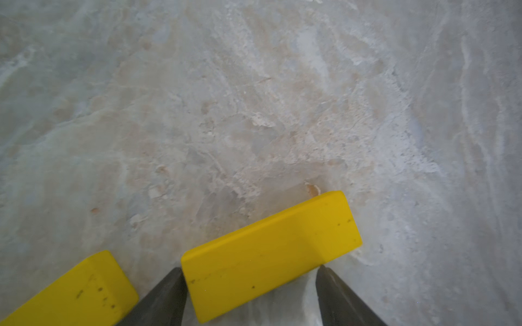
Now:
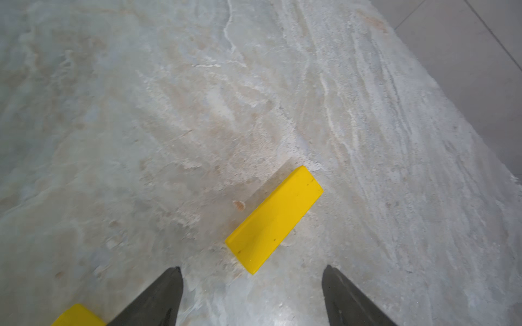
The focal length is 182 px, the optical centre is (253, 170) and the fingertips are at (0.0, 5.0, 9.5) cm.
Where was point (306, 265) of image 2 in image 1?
[388, 300]
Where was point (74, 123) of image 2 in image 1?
[141, 41]
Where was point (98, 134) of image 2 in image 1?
[164, 59]
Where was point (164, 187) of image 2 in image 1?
[225, 141]
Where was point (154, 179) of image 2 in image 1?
[215, 128]
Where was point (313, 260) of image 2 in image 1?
[400, 297]
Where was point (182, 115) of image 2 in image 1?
[262, 56]
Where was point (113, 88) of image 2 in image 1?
[189, 8]
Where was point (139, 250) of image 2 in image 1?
[183, 210]
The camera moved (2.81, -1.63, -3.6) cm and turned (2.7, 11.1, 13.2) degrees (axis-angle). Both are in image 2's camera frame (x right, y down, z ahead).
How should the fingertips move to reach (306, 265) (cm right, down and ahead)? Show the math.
Same point in image 1: (388, 300)
Lens distortion: small
With the camera's turn undone = (388, 300) rotated by (-2.7, -11.1, -13.2) degrees = (366, 268)
Parallax in x = 366 − 306 = 60 px
Pixels from centre = 366 − 253 = 113 px
Depth = (focal length × move right − pixels from centre × move ahead) / parallax = (182 × 2.81 − 113 × (-3.6)) / 60 = (511.42 − (-406.8)) / 60 = 918.22 / 60 = 15.3 cm
Right of the camera ≈ 4.4 cm
Down from the camera ≈ 7.5 cm
From the fingertips = (right, down, depth) − fingertips = (4.4, 7.5, 15.3) − (0.0, 5.0, 9.5) = (4.4, 2.5, 5.8) cm
If I closed now, would that point be between the fingertips? no
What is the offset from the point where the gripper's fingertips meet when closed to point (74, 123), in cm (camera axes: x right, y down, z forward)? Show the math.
Same point in image 1: (141, 41)
Lens distortion: small
With the camera's turn undone = (141, 41) rotated by (-2.7, -11.1, -13.2) degrees = (58, 70)
Parallax in y = 70 − 123 = -53 px
Pixels from centre = 70 − 170 = -100 px
Depth = (focal length × move down − pixels from centre × move ahead) / parallax = (182 × (-1.63) − (-100) × (-3.6)) / (-53) = (-296.66 − 360) / (-53) = -656.66 / (-53) = 12.4 cm
Right of the camera = (x − centre x) × depth / focal length = (74 − 253) × 12.4 / 182 = -12.2 cm
Down from the camera = (y − centre y) × depth / focal length = (123 − 170) × 12.4 / 182 = -3.2 cm
From the fingertips = (right, down, depth) − fingertips = (-12.2, -3.2, 12.4) − (0.0, 5.0, 9.5) = (-12.2, -8.2, 2.9) cm
If I closed now, would that point be between the fingertips? no
